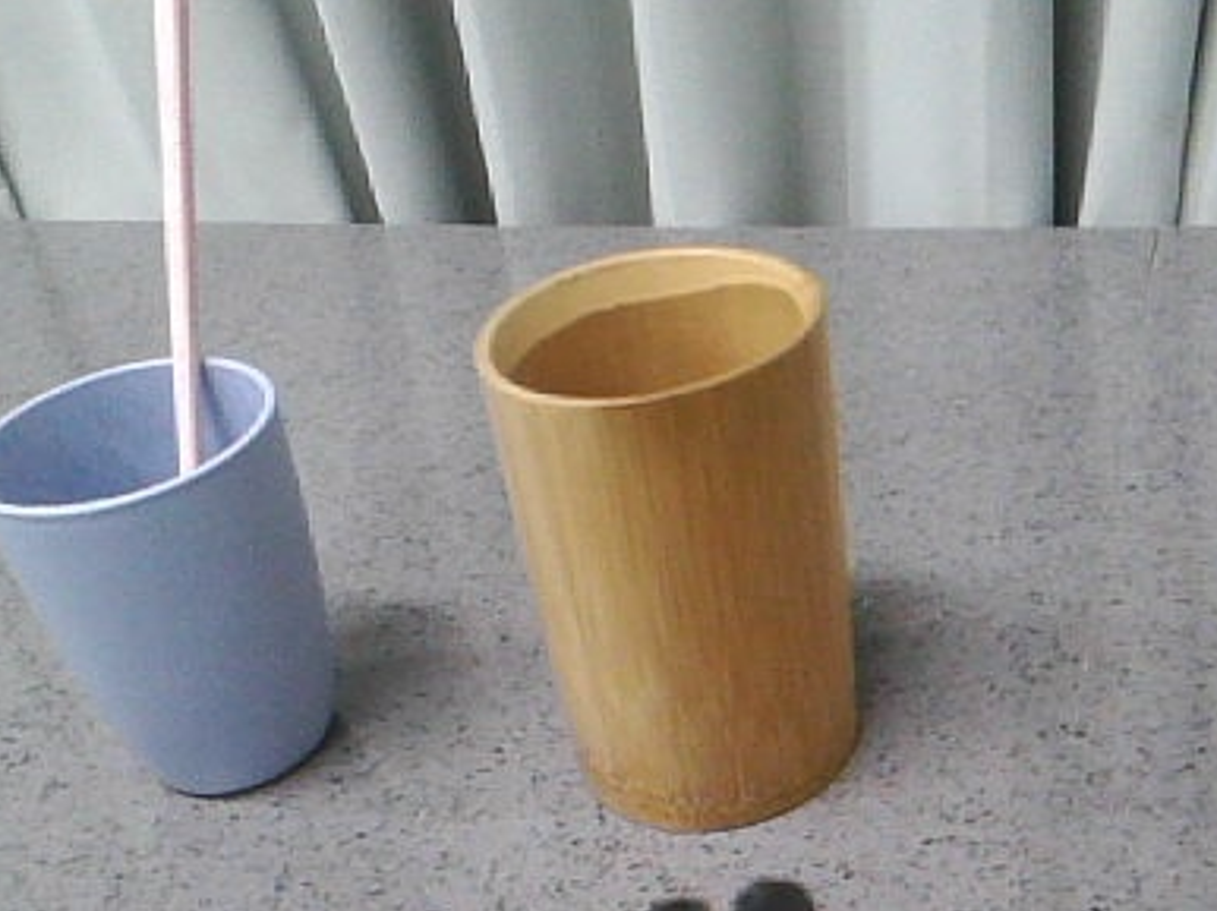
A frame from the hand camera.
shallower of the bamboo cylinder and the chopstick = bamboo cylinder
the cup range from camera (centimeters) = 38.0
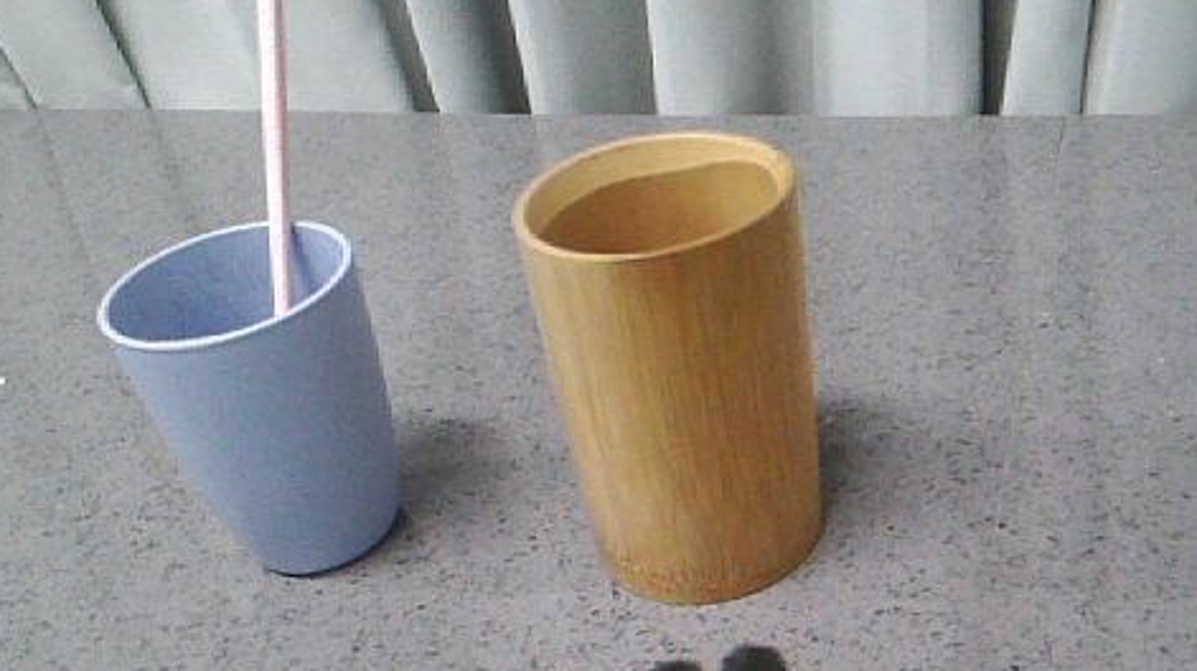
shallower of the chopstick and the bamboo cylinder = bamboo cylinder
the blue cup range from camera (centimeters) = 37.9
